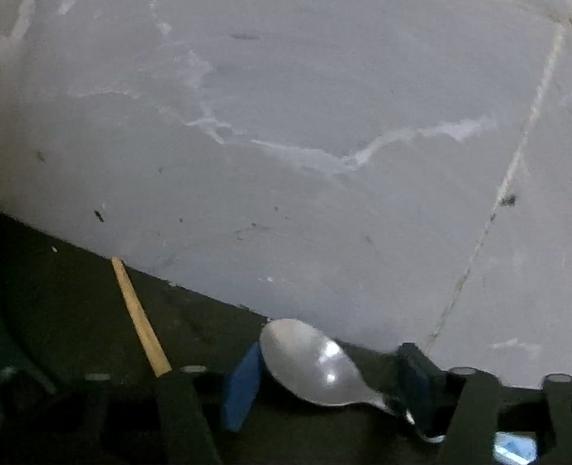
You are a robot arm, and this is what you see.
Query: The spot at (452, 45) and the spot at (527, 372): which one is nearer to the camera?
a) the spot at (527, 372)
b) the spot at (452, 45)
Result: b)
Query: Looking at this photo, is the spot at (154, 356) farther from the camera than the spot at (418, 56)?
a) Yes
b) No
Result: a)
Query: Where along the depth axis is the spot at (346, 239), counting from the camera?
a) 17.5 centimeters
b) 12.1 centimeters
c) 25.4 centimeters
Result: b)
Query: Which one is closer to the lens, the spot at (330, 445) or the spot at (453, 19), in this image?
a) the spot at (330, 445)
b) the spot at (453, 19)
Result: b)
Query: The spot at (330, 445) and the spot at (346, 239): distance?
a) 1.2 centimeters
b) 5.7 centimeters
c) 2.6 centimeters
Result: b)
